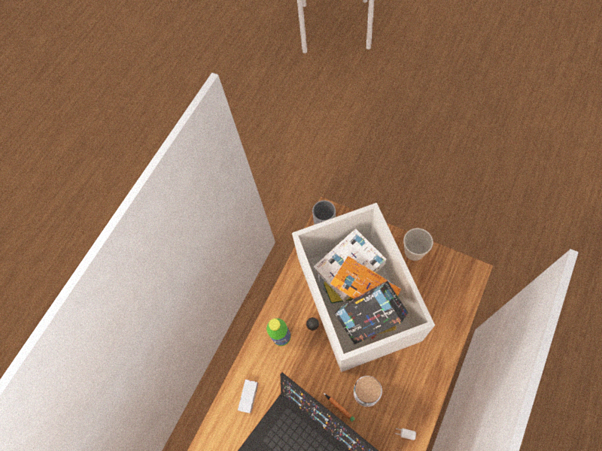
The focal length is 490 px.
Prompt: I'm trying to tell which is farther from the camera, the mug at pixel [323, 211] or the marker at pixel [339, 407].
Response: The mug.

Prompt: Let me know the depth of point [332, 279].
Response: About 4.6ft.

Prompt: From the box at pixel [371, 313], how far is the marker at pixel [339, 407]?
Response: About 1.1ft.

